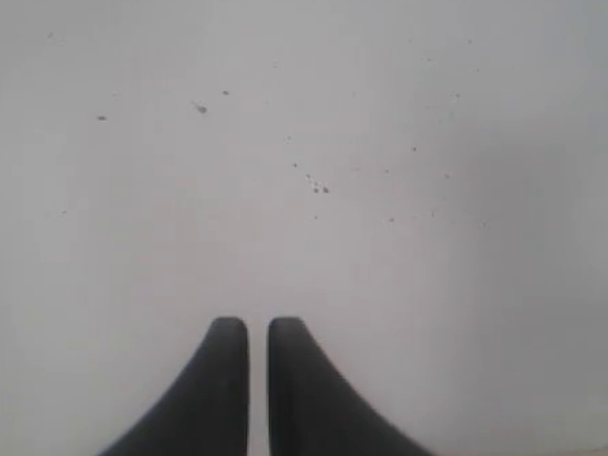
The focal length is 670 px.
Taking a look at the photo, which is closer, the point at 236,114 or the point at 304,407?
the point at 304,407

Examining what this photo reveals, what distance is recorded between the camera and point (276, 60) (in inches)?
23.38

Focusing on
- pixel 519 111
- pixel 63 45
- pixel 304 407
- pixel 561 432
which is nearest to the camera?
pixel 304 407

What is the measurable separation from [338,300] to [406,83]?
0.22m

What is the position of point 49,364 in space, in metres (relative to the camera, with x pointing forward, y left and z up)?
(0.646, 0.249, -0.134)

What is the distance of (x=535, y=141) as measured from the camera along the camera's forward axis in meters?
0.65

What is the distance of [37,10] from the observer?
21.84 inches

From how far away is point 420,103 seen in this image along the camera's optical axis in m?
0.62

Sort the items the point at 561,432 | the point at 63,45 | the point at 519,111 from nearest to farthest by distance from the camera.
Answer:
1. the point at 63,45
2. the point at 519,111
3. the point at 561,432

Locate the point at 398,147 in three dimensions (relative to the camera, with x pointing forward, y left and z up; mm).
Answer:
(636, -89, 76)

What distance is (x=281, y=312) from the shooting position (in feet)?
2.19

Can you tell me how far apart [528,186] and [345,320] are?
0.721ft

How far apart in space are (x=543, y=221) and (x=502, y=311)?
0.322 feet

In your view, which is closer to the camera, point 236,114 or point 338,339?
point 236,114

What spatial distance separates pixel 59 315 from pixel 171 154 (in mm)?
194

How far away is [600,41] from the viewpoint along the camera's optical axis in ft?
2.03

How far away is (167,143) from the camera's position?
1.986 feet

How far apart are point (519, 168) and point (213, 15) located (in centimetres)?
32.0

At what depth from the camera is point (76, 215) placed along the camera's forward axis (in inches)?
24.22

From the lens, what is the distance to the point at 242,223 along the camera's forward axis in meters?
0.64

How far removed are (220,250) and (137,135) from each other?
0.441 feet

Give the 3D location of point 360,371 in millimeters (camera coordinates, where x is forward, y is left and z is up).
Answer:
(696, -57, -147)

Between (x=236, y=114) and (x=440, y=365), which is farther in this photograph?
(x=440, y=365)
